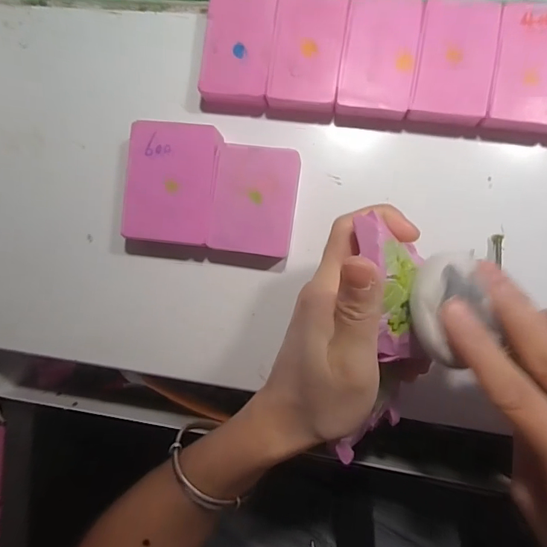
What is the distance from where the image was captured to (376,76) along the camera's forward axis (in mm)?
256

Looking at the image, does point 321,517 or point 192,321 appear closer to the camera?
point 192,321

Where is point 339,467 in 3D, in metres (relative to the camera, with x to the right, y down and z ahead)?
(0.060, 0.177, 0.383)

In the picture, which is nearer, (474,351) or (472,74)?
(474,351)

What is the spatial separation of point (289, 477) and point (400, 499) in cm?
10.2

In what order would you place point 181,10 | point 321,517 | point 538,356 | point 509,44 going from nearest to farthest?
point 538,356 < point 509,44 < point 181,10 < point 321,517

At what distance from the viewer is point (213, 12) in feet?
0.88

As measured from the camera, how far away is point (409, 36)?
25.1cm

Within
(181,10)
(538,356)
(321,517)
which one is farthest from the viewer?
(321,517)

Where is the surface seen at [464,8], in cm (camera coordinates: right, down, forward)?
(11.4, -15.8, 24.6)

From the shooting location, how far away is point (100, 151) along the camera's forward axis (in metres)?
0.30

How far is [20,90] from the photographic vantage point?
307mm

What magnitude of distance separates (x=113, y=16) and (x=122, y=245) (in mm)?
168

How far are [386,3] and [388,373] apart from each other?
0.22m

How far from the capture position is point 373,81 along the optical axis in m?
0.26

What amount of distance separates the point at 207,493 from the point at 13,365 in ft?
0.80

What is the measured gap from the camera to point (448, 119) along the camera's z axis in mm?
255

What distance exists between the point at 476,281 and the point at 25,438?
0.40 m

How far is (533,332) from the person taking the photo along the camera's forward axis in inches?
6.58

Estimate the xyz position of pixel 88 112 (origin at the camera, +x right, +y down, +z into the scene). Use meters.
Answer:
(-0.134, -0.117, 0.301)

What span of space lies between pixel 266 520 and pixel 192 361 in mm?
181

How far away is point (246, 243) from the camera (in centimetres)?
27.1

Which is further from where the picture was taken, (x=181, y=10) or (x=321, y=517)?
(x=321, y=517)
